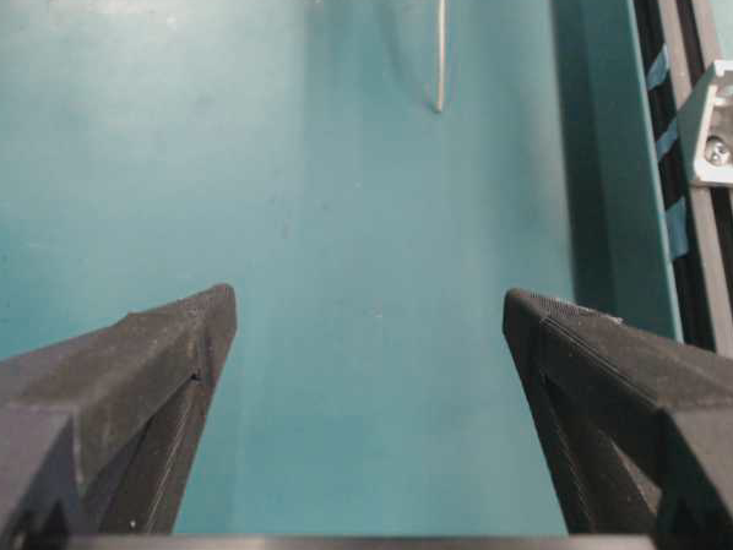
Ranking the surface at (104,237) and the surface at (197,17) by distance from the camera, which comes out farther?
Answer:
surface at (197,17)
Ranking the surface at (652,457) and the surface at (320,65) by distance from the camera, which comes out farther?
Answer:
surface at (320,65)
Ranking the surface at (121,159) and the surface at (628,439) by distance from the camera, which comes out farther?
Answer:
surface at (121,159)
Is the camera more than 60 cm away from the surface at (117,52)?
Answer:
no
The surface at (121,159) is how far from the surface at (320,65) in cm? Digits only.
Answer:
8.5
